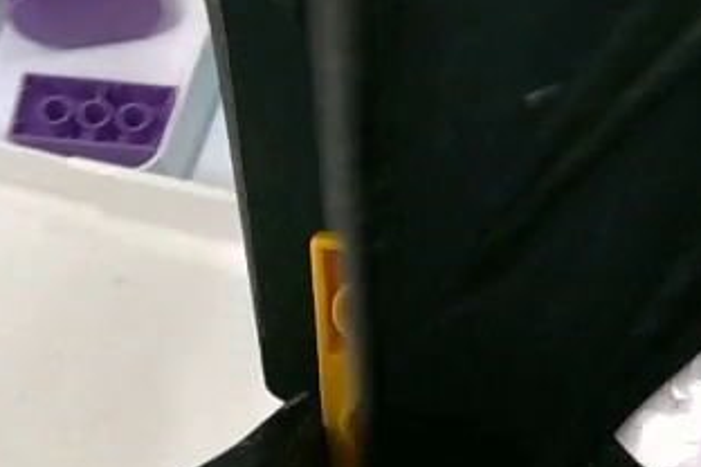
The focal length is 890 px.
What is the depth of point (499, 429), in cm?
8.9
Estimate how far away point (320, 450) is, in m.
0.12
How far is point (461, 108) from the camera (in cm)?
7.6
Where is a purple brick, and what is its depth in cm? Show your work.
Pixel: (88, 120)
Edges: (14, 111), (164, 128)
Apparent span = sqrt((164 - 14)**2 + (128 - 111)**2) = 151 px
Physical span ~ 6.1 cm
Depth = focal length * physical span / apparent span = 890 * 6.1 / 151 = 36.0 cm
